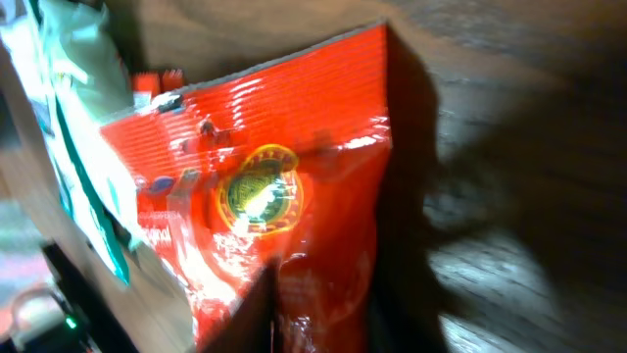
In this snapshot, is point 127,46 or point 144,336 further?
point 144,336

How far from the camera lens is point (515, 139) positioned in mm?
61

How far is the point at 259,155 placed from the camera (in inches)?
3.64

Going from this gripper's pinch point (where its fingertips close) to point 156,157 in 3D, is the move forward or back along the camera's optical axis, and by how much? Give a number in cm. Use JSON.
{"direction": "forward", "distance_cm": 3.0}

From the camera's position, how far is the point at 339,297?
7.2cm

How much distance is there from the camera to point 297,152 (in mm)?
85

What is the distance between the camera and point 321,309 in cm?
7.1

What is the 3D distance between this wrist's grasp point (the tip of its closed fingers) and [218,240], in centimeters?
3.1

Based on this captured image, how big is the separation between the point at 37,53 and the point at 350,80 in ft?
0.577

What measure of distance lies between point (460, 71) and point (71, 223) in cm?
45.2

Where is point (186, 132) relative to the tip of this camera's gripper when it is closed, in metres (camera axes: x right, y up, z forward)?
(-0.043, 0.049, 0.015)

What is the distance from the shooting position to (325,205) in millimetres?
73

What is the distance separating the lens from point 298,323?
72 mm

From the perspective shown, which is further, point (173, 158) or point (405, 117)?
point (173, 158)

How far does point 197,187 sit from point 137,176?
51 mm

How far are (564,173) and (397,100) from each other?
35 mm

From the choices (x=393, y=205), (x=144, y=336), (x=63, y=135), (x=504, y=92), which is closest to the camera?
(x=504, y=92)

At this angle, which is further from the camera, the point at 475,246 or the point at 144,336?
the point at 144,336

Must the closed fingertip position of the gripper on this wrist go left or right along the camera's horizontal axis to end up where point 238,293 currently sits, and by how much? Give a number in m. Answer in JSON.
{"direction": "left", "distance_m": 0.022}

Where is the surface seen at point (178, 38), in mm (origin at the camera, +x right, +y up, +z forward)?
(-50, 51, 119)

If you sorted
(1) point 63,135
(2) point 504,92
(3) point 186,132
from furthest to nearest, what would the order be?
(1) point 63,135 > (3) point 186,132 > (2) point 504,92

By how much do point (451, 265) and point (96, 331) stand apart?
513 millimetres

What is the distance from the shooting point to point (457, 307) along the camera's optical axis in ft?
0.266

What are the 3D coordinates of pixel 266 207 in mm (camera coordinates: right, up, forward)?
(-11, -8, 83)

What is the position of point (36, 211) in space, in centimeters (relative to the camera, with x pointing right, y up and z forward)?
(-46.9, -6.2, 53.9)

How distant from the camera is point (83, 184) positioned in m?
0.199
